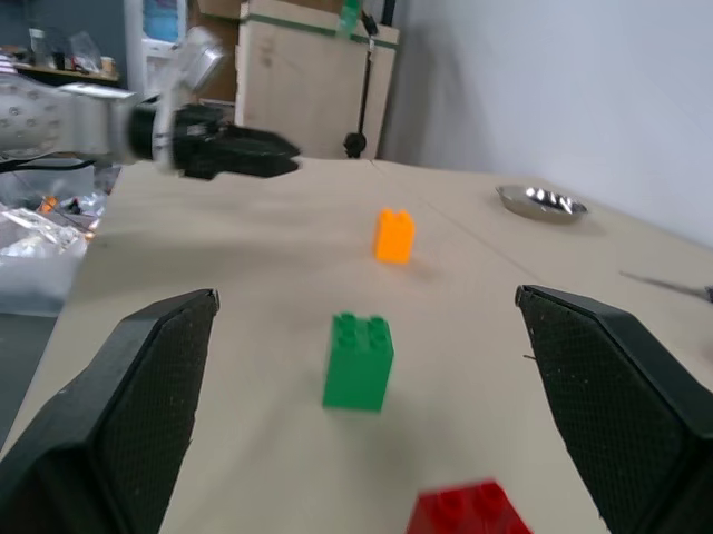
Checking: how far is the red cube at column 468, row 513 from my camera right now? Give it in cm. Leave out the unit.
14.5
How much depth separates the surface at column 614, row 318 from the surface at column 338, row 418? Give it in cm. Leave out the unit.
15.7
What is the Euclidean distance between the surface at column 150, row 498 and the surface at column 614, row 318? Give it in cm. Leave out the unit.
8.1
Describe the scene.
Seen from between two dark gripper fingers, a pale tabletop holds green, orange and red studded toy blocks, with a shiny metal dish farther back on the right. Another robot arm with a black gripper reaches in from the left. Behind the table are boxes, clutter and a plain light wall.
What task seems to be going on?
A robot gripper seems to be getting ready to pick up one of the toy blocks on the table.
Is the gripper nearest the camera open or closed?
It is open, with its two fingers spread wide apart.
